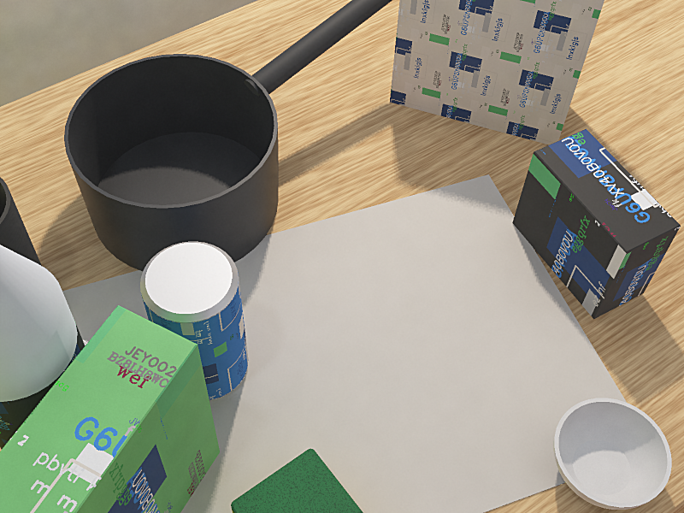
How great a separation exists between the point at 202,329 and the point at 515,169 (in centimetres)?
36.9

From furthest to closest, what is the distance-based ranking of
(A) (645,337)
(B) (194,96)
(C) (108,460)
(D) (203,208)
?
(B) (194,96) → (A) (645,337) → (D) (203,208) → (C) (108,460)

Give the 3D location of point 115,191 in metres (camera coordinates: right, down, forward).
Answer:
(-0.201, -0.057, 0.792)

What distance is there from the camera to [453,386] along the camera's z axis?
693mm

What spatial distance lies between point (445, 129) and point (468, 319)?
0.214 m

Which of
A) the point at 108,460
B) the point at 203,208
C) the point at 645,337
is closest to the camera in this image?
the point at 108,460

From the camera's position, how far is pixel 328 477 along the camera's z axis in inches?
23.91

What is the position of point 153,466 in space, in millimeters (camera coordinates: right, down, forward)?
(-115, 128, 542)

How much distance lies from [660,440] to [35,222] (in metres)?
0.539

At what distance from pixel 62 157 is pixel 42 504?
42.8 cm

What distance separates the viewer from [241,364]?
670 mm

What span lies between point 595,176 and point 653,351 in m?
0.150

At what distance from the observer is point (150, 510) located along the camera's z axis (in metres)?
0.570

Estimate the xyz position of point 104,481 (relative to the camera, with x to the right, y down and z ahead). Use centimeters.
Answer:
(-12.9, 12.2, 48.4)

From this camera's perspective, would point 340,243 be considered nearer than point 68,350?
No

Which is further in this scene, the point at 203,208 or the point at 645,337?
the point at 645,337

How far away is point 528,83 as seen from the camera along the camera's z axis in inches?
31.35

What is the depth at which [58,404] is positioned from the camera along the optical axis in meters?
0.501

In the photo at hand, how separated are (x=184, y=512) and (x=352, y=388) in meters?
0.155

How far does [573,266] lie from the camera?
728 mm

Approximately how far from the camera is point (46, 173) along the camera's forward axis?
80.9 cm

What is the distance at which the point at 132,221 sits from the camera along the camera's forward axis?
0.687 meters

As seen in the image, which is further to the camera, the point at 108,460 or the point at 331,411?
the point at 331,411
